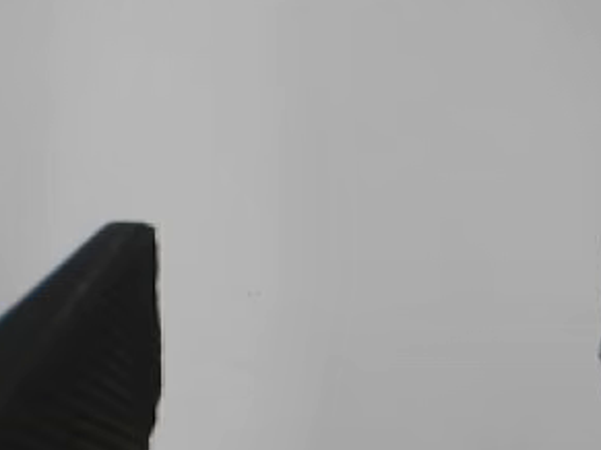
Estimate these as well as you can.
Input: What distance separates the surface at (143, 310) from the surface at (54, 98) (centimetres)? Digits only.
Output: 34.1
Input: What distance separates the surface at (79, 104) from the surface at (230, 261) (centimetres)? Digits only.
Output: 9.9
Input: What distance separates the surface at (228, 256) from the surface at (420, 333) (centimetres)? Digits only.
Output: 8.0
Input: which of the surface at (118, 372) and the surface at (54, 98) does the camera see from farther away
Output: surface at (54, 98)
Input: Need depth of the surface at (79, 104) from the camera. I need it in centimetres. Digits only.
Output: 43.6
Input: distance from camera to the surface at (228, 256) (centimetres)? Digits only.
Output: 40.1
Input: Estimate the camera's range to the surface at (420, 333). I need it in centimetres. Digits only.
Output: 38.4
